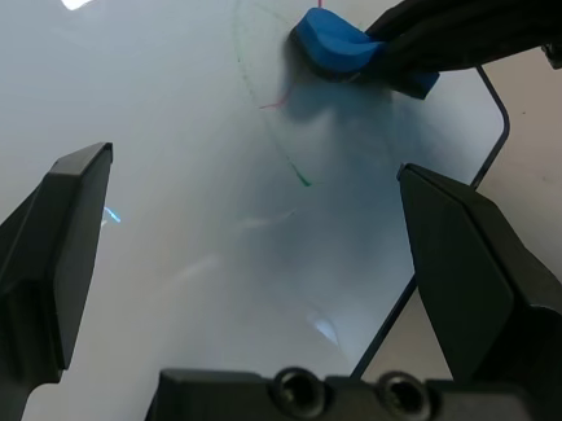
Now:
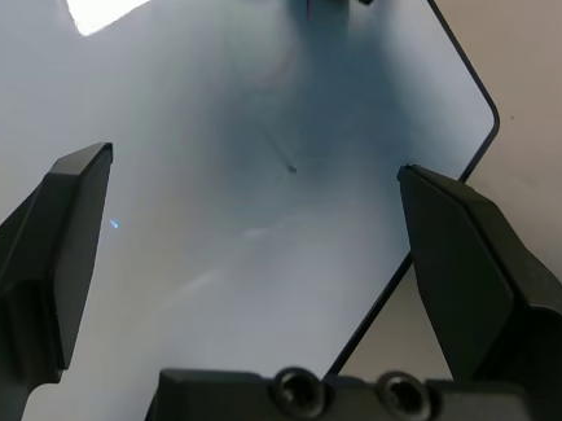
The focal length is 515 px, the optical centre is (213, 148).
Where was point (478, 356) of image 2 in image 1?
on the gripper
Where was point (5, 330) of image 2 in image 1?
on the gripper
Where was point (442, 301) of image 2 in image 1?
on the gripper
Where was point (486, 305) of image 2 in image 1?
on the gripper
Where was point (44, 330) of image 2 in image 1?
on the gripper
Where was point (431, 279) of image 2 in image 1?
on the gripper
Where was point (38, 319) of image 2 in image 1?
on the gripper
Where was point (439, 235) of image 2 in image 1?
on the gripper
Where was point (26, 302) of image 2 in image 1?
on the gripper
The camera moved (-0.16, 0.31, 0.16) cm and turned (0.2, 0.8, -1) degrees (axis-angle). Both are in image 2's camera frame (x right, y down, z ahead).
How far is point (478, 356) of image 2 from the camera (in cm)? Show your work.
Same point in image 1: it moves with the camera, so can't triangulate
Depth by eye ≈ 8.6 cm
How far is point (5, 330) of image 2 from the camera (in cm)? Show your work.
Same point in image 1: it moves with the camera, so can't triangulate
Depth by eye ≈ 7.8 cm
